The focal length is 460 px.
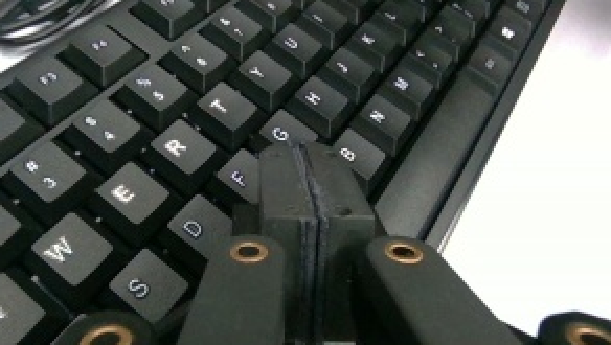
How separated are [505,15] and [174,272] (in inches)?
6.80

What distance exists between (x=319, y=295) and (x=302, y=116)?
0.269 ft

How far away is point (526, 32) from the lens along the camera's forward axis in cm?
19.5

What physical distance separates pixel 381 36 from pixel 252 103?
6.2 cm

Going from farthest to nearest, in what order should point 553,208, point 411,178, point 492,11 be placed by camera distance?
1. point 492,11
2. point 553,208
3. point 411,178

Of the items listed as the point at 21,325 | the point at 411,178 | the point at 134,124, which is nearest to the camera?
the point at 21,325

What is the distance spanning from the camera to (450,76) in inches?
6.84

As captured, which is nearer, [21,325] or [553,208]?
[21,325]

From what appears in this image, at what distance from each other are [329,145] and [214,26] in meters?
0.055

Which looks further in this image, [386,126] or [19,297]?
[386,126]

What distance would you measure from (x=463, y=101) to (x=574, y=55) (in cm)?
9.4

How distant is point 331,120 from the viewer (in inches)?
5.55

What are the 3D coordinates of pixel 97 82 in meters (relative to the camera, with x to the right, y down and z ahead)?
(-0.061, -0.026, 0.126)

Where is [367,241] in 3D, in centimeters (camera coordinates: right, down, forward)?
(0.8, 0.9, 6.4)

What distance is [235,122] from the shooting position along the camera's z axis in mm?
129

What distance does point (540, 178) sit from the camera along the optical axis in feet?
0.576

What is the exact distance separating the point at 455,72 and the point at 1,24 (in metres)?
0.161

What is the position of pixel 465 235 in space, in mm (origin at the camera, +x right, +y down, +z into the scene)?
(51, 20, 154)

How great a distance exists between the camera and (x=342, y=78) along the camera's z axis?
0.151m

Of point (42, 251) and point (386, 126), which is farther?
point (386, 126)

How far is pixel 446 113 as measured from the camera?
0.158 metres

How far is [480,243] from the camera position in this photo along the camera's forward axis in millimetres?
154

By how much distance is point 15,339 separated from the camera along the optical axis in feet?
0.289
